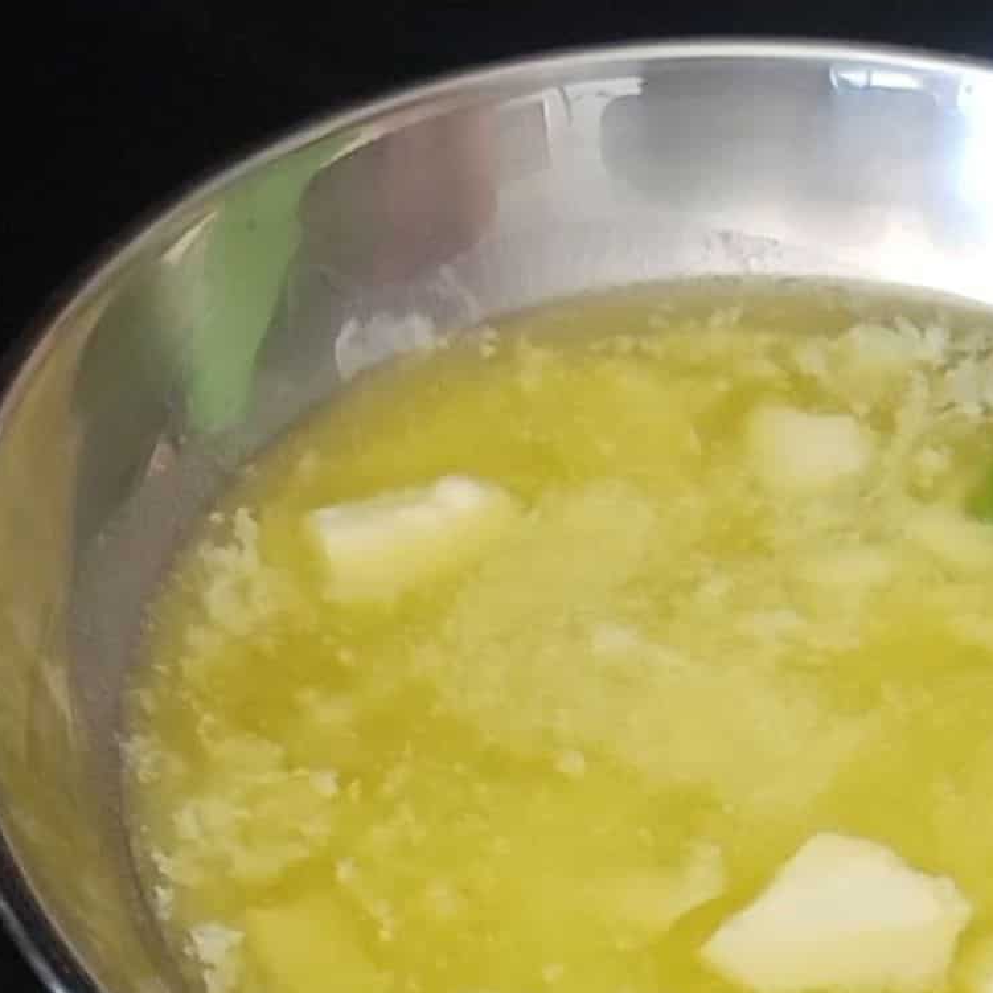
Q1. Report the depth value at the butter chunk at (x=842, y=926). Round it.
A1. 48 centimetres

